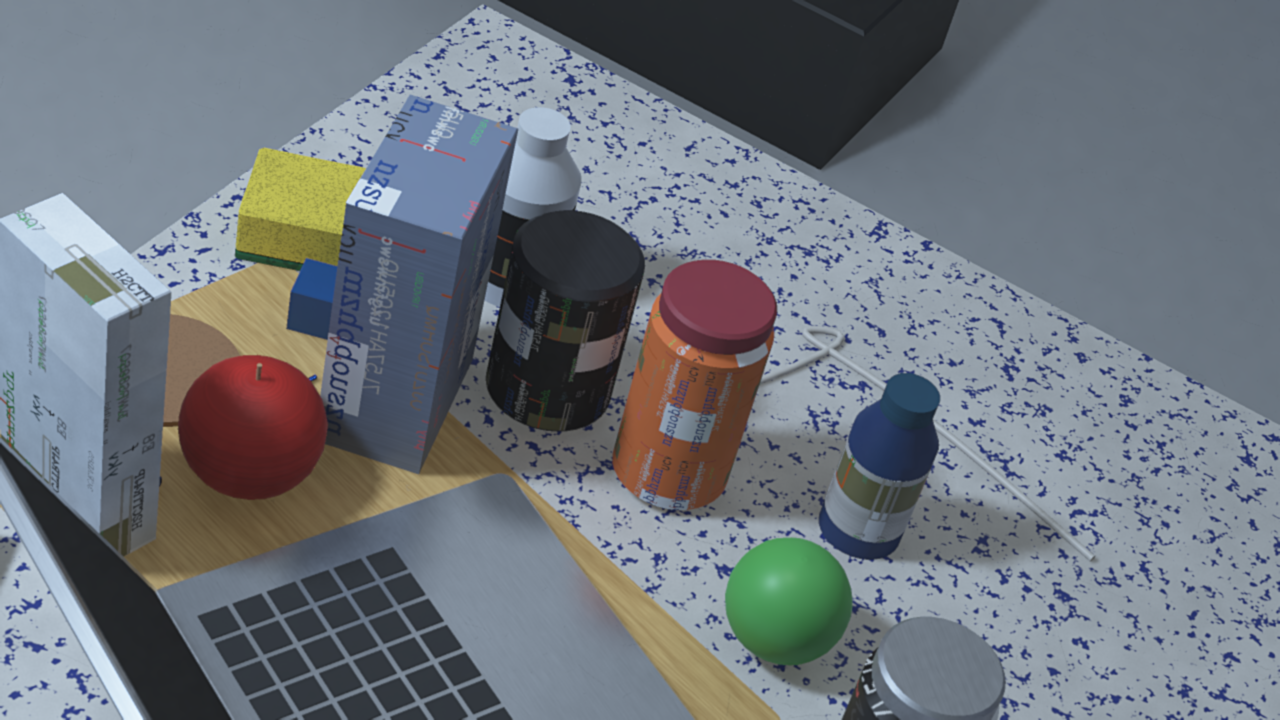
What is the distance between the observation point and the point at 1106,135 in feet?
8.978

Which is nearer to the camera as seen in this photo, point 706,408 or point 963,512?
point 706,408

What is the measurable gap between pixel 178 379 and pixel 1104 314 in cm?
150.7

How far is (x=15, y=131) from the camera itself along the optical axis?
2.326 meters

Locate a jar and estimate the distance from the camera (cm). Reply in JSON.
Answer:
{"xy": [694, 384], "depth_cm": 112.5}

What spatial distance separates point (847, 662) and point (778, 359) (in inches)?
9.14

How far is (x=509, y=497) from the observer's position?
1164 mm

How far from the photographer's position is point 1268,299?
2.553 m

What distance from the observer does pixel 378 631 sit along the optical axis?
1.079 metres

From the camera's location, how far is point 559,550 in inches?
45.02

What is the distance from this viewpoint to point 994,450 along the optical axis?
128.6cm

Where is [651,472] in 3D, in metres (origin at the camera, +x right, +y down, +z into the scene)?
(0.006, 0.062, 1.176)

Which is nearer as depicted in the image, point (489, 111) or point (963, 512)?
point (963, 512)

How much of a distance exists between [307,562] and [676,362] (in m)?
0.217

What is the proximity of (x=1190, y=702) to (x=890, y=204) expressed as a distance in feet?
4.660

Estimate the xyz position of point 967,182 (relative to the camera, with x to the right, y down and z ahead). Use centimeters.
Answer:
(39.8, -21.6, 260.4)

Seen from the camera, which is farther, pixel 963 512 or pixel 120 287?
pixel 963 512

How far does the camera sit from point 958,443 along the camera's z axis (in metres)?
1.279
